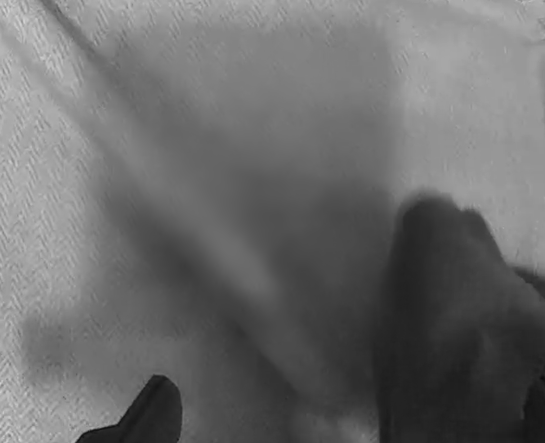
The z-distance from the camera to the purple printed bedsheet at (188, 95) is 0.148 meters.
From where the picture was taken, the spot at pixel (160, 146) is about 0.145 meters away.
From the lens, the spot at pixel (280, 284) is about 0.145 meters away.
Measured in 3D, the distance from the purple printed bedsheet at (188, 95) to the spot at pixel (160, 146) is 0.018 meters.
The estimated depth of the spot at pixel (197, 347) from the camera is 0.141 meters.
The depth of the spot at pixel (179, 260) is 0.143 meters.
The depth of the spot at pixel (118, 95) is 0.146 meters.
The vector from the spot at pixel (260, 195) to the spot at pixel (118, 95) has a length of 0.054 meters.
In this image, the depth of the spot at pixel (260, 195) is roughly 0.147 meters.
